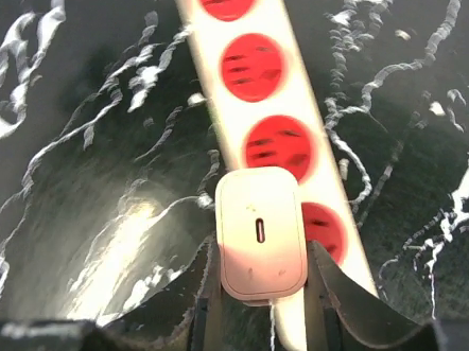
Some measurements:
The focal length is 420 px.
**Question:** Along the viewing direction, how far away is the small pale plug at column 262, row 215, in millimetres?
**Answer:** Its depth is about 131 millimetres.

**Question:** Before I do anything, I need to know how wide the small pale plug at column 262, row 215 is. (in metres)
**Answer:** Maybe 0.027 metres.

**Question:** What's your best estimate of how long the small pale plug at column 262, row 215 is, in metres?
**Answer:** Estimated 0.041 metres.

